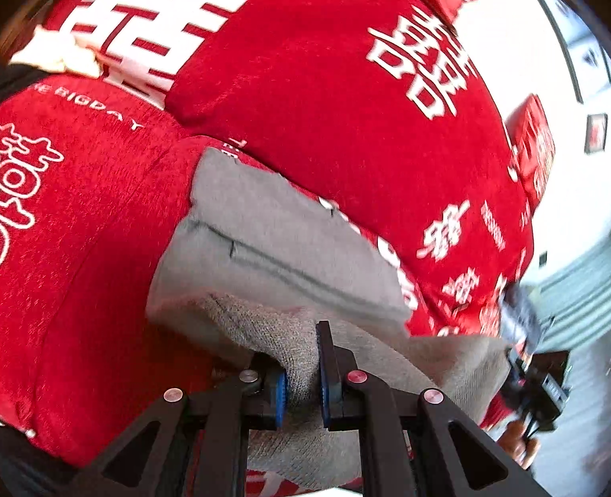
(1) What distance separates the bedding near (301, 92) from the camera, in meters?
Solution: 0.361
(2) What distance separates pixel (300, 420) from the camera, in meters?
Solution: 0.089
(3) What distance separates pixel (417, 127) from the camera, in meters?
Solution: 0.425
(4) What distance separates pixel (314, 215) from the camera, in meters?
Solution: 0.435
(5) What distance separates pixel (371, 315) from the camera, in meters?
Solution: 0.364
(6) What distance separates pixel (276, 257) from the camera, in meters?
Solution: 0.293
